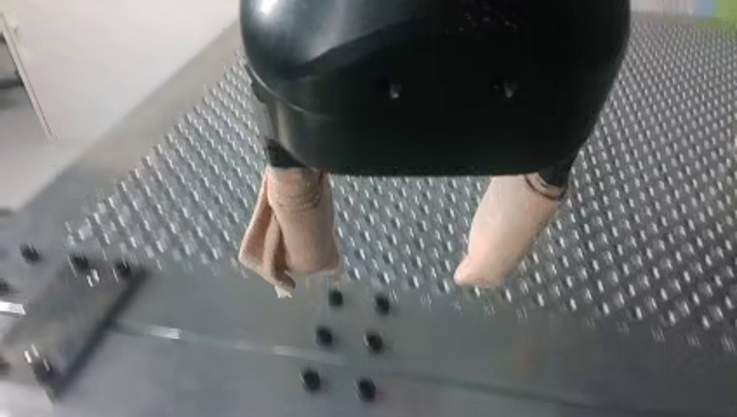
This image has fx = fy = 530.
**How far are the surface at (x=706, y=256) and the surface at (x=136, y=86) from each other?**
Close to 1606 mm.

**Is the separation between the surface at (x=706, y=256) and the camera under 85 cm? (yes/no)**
yes

